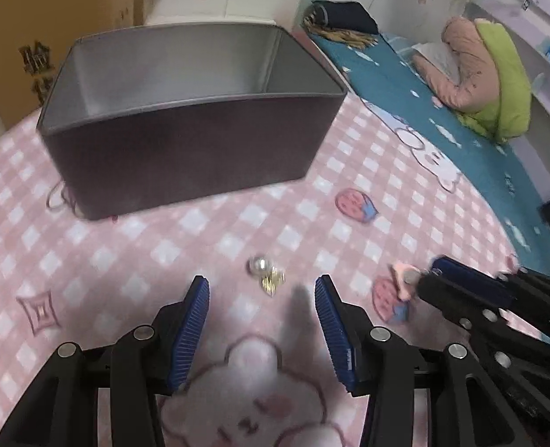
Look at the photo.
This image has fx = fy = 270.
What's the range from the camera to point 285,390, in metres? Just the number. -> 0.111
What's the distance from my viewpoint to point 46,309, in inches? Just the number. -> 3.8
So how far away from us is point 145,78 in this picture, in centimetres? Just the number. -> 15.5
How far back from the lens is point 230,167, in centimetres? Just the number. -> 13.6
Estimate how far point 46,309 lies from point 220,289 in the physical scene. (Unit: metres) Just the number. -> 0.095
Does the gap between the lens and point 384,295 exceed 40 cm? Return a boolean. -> false
